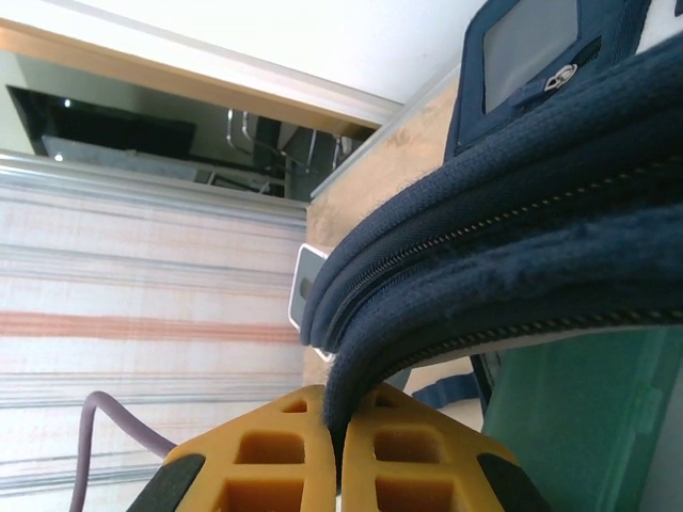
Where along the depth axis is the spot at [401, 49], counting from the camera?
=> Around 53.1 cm
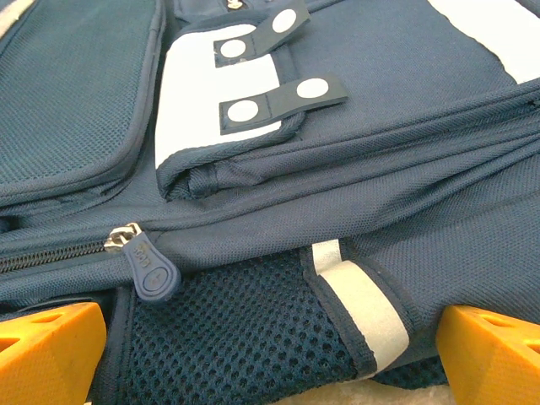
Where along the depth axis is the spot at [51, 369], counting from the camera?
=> Around 7.4 cm
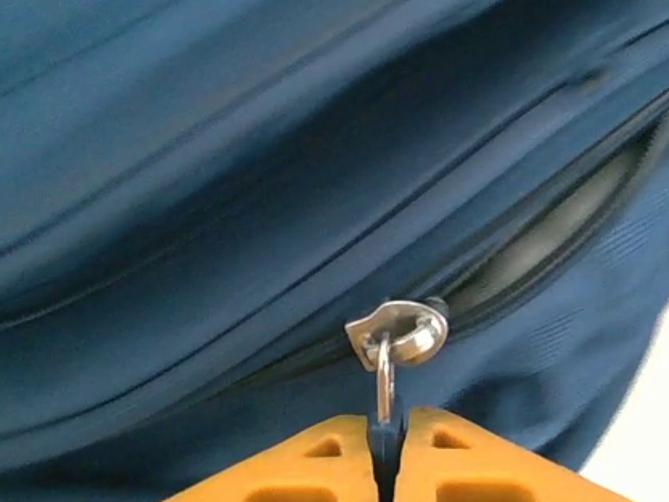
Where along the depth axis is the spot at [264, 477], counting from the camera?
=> Around 7.5 cm
